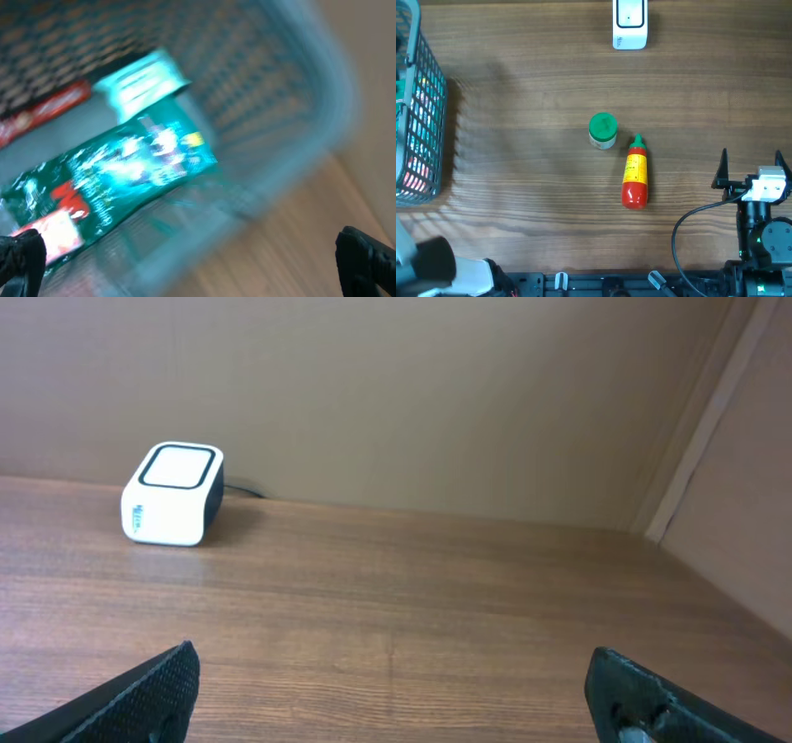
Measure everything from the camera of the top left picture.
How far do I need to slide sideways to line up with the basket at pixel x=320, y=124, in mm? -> right by 111 mm
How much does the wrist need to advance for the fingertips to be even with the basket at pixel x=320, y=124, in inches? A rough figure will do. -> 6 in
